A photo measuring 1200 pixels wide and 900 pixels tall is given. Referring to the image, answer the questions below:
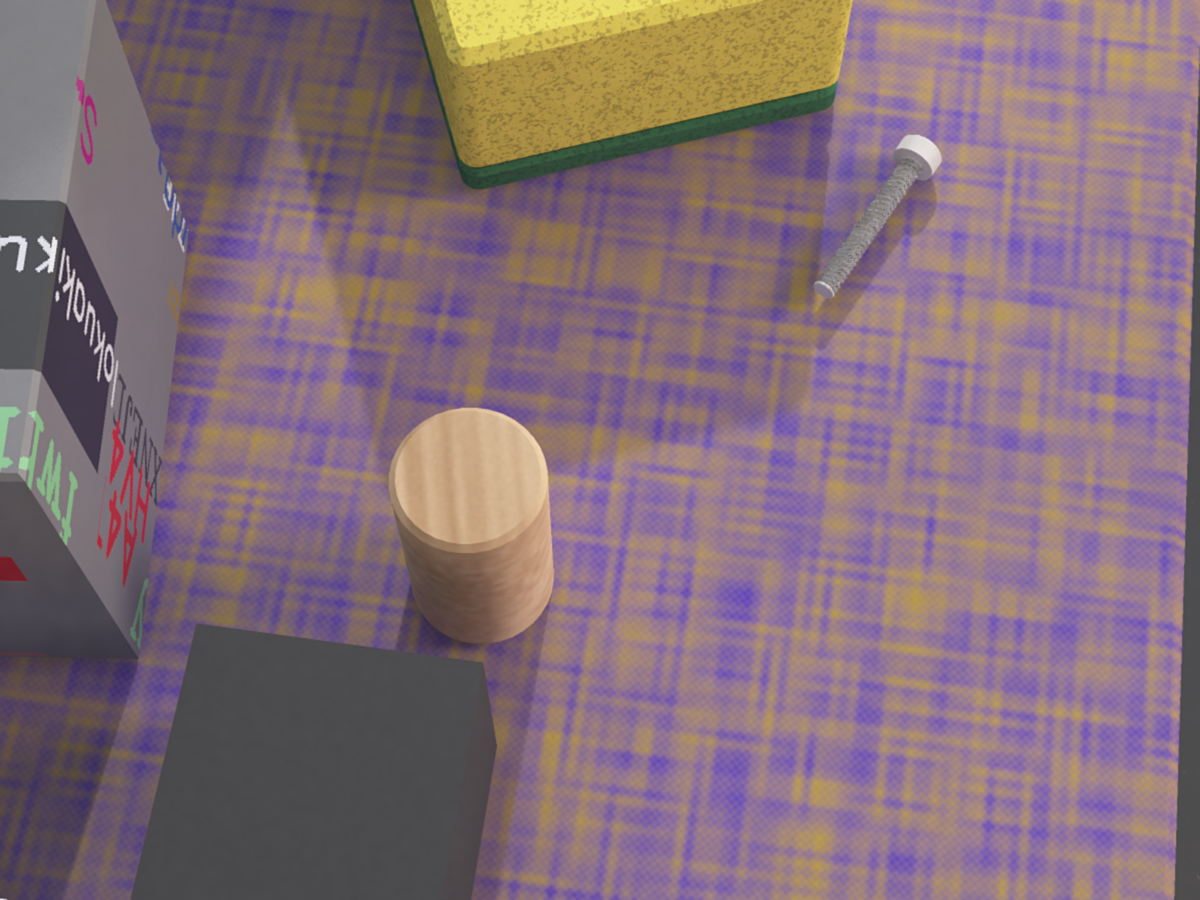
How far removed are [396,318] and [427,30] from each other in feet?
0.160

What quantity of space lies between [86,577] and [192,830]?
0.134ft

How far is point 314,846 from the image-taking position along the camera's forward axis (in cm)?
25.9

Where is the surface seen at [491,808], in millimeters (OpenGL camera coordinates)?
(-16, -53, -301)

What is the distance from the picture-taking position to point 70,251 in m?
0.268

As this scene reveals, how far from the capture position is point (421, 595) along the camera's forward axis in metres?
0.302

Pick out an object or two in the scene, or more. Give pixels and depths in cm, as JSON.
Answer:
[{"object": "cylinder", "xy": [474, 523], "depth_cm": 27.7}]

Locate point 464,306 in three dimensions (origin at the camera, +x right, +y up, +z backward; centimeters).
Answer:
(-2.3, 2.4, -33.6)

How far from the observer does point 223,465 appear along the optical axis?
1.063 ft

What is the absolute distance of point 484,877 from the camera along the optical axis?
0.972 feet

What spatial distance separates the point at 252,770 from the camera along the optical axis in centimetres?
26.3

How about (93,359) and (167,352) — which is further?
(167,352)

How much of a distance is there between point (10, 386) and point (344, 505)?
7.7cm

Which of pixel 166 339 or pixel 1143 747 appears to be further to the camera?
pixel 166 339

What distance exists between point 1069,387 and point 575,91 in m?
0.093

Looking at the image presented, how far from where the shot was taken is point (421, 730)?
0.265 m

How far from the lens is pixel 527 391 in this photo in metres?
0.330
